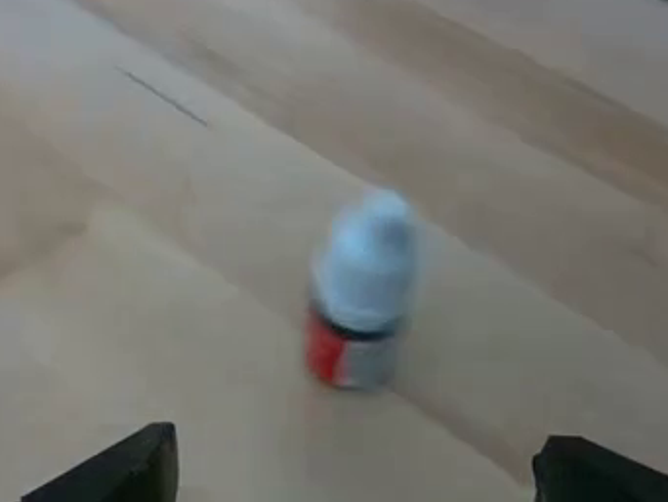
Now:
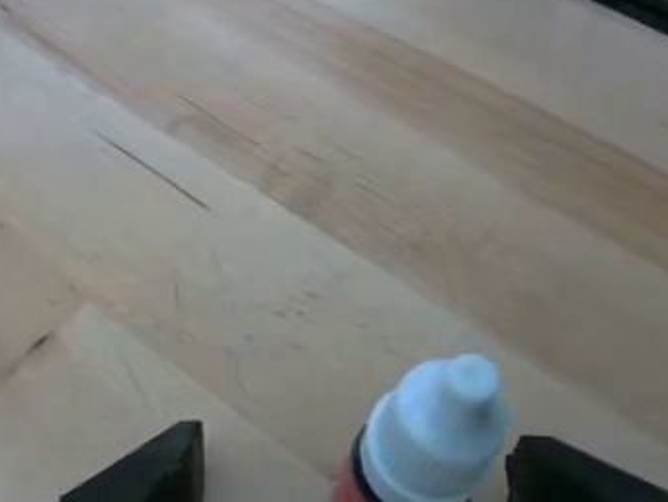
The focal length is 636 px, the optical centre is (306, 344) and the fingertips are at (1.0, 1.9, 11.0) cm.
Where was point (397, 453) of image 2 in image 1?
[342, 277]
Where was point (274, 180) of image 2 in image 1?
[266, 105]
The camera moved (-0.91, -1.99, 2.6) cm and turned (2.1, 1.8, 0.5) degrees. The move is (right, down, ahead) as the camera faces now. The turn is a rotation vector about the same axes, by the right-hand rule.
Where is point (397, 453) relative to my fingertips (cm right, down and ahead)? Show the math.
Match in image 1: (342, 277)
Lens distortion: small
Corrected for the turn = (342, 277) rotated by (-2.1, -1.8, -0.5) degrees = (321, 300)
Disparity in y = 300 - 453 = -153 px
Pixels from centre = 300 - 344 = -44 px
Depth = (focal length * move down - pixels from centre * move ahead) / disparity = (636 * (-1.99) - (-44) * 2.6) / (-153) = (-1265.64 - (-114.4)) / (-153) = -1151.24 / (-153) = 7.5 cm
Right of the camera = (x - centre x) * depth / focal length = (397 - 306) * 7.5 / 636 = 1.1 cm
Down from the camera = (y - centre y) * depth / focal length = (453 - 344) * 7.5 / 636 = 1.3 cm
From the fingertips = (right, down, depth) - fingertips = (1.1, 1.3, 7.5) - (1.0, 1.9, 11.0) = (0.1, -0.6, -3.5) cm
If I closed now, would that point be between the fingertips? maybe
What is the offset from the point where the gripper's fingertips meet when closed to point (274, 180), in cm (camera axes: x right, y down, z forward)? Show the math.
Match in image 1: (266, 105)
Lens distortion: small
Corrected for the turn = (266, 105) rotated by (-2.1, -1.8, -0.5) degrees = (245, 131)
Disparity in y = 131 - 180 = -49 px
Pixels from centre = 131 - 344 = -213 px
Depth = (focal length * move down - pixels from centre * move ahead) / disparity = (636 * (-1.99) - (-213) * 2.6) / (-49) = (-1265.64 - (-553.8)) / (-49) = -711.84 / (-49) = 14.5 cm
Right of the camera = (x - centre x) * depth / focal length = (274 - 306) * 14.5 / 636 = -0.7 cm
Down from the camera = (y - centre y) * depth / focal length = (180 - 344) * 14.5 / 636 = -3.7 cm
From the fingertips = (right, down, depth) - fingertips = (-0.7, -3.7, 14.5) - (1.0, 1.9, 11.0) = (-1.7, -5.6, 3.5) cm
If I closed now, would that point be between the fingertips? no
